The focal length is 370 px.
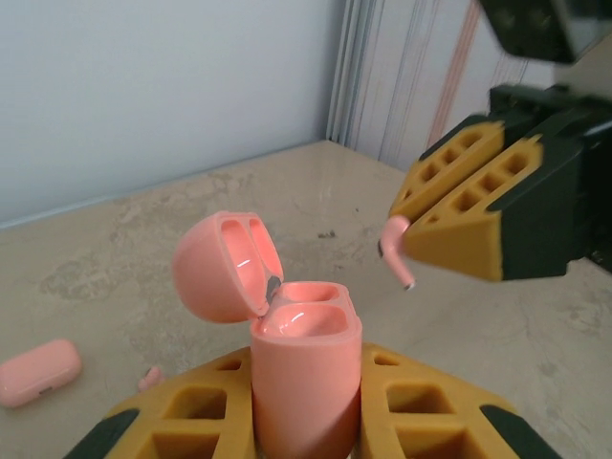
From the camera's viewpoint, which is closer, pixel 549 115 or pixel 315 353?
pixel 315 353

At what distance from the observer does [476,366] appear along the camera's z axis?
38.2cm

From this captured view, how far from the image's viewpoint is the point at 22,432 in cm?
28.1

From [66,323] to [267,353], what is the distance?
0.390 meters

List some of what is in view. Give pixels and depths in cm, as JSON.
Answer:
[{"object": "open charging case", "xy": [305, 349], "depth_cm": 6.1}]

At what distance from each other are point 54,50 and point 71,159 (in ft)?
0.535

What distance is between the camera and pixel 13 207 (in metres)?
0.572

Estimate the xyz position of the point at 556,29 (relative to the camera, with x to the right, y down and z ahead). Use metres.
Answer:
(0.091, -0.071, 0.132)

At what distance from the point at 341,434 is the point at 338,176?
0.691 meters

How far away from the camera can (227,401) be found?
6.4 centimetres

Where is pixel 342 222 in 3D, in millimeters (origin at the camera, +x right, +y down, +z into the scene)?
(64, -8, 593)

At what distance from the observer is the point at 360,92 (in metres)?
0.881

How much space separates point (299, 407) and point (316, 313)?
0.018 metres

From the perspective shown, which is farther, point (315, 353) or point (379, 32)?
point (379, 32)

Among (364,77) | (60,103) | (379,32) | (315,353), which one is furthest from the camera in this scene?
(364,77)

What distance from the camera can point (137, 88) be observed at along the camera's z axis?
2.040ft

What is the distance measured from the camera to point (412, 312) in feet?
1.438

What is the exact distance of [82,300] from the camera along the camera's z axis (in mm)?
397
